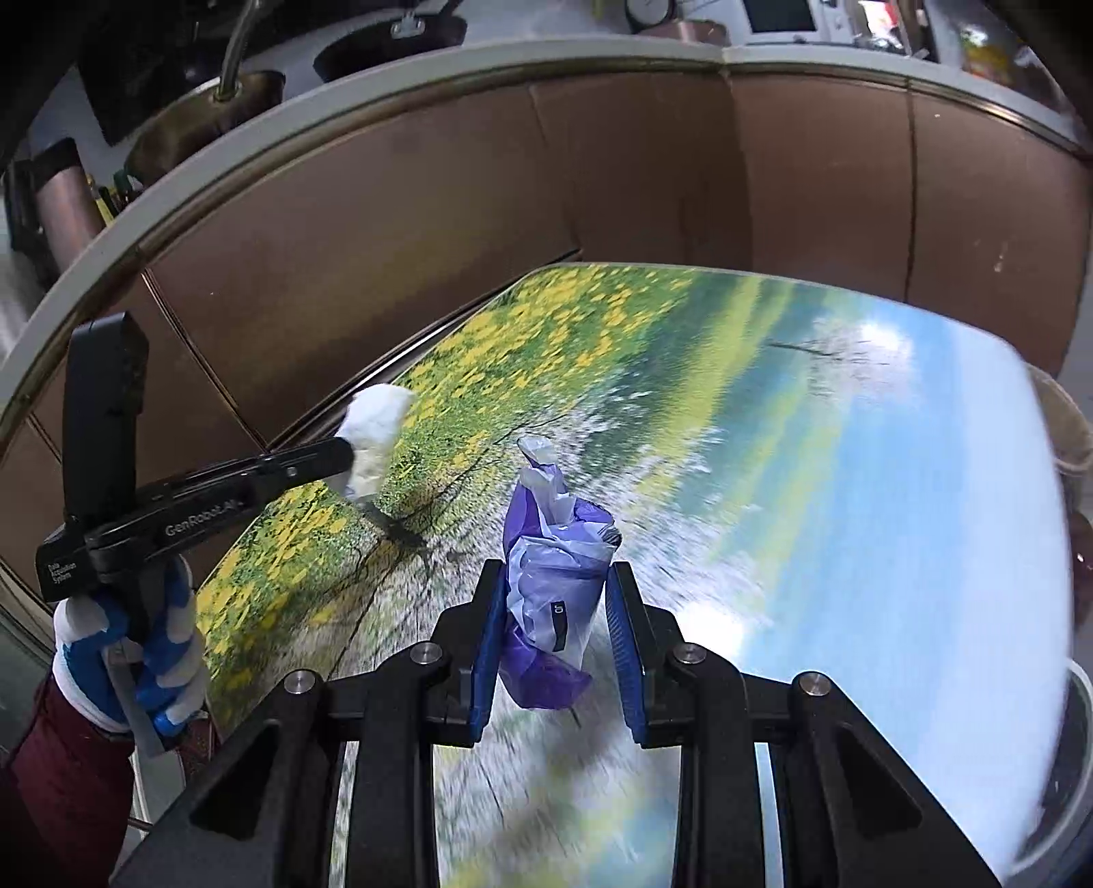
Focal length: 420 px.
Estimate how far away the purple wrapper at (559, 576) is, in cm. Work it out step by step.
Physical size ≈ 2.7 cm
Edges: (506, 568), (604, 584)
Size in pixels = √((604 − 506)² + (584 − 568)²) = 99 px
Distance = focal length × physical size / size in pixels = 420 × 2.7 / 99 = 11.5 cm
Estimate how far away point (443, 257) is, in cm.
51.0
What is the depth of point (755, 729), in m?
0.062
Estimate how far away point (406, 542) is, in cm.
25.2
